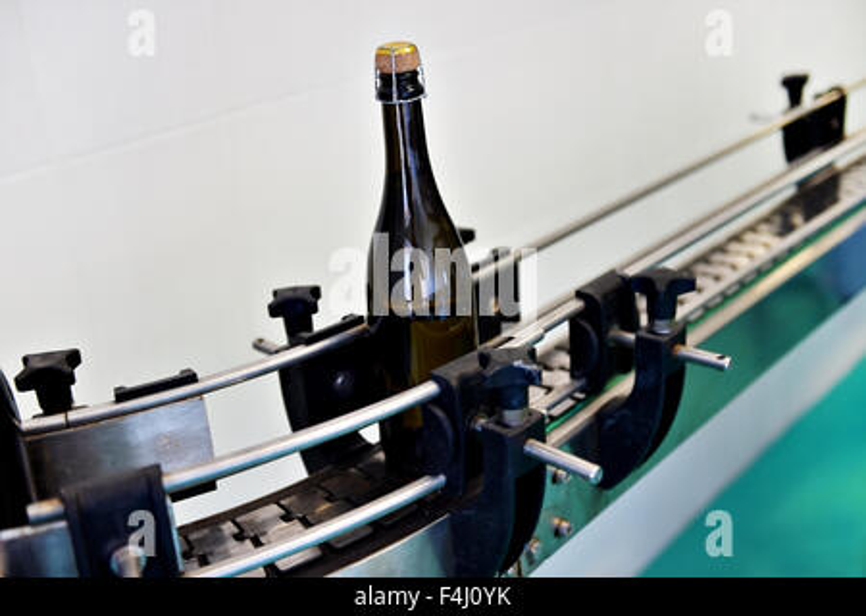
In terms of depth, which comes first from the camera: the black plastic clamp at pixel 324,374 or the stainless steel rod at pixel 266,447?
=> stainless steel rod
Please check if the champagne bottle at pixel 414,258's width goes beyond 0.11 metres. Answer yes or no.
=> no
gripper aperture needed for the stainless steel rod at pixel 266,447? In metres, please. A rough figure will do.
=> 0.01
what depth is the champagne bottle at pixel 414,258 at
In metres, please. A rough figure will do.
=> 1.03
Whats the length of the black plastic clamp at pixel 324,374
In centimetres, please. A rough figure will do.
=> 13
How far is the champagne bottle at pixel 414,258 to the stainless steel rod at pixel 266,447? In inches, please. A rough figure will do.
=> 9
